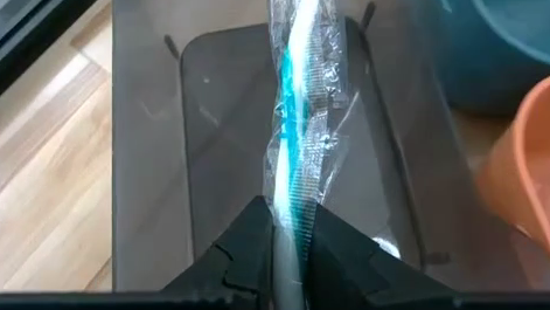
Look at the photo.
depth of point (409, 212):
205mm
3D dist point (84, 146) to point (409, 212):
196mm
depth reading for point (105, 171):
225mm
